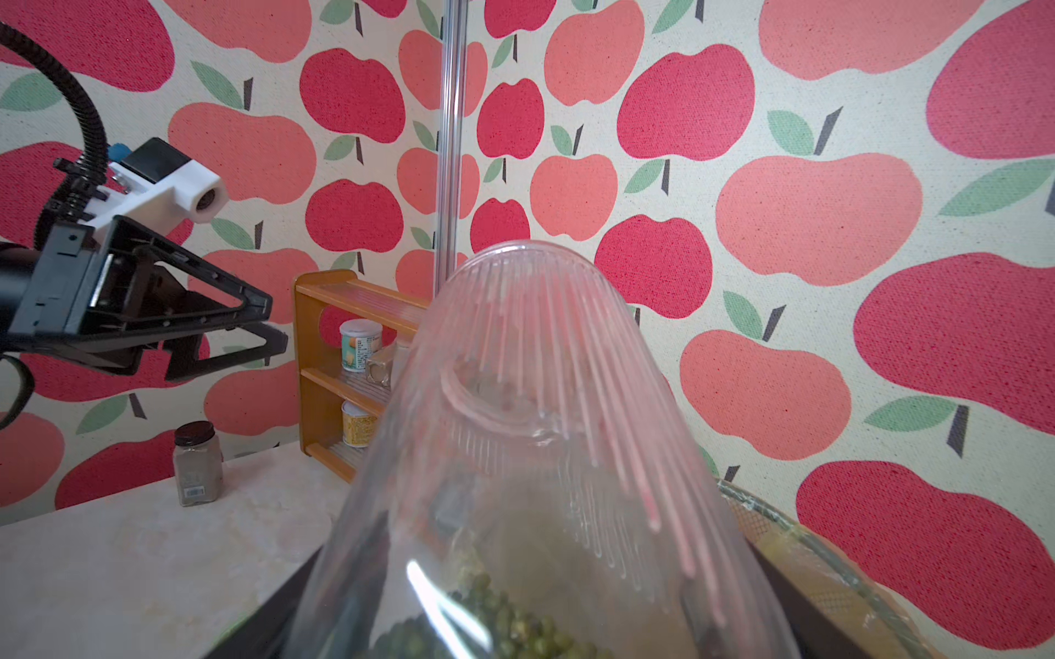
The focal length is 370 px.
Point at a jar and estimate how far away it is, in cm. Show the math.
Location: (195, 454)
Endpoints: (194, 422), (201, 503)
Span in pixels = √((201 - 194)² + (503 - 422)²) = 81 px
Real span ≈ 11.2 cm
Distance from the camera = focal length · real span / span in pixels = 370 · 11.2 / 81 = 51.2 cm
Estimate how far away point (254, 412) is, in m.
0.695
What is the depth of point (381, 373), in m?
0.598
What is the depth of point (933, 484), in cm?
37.0
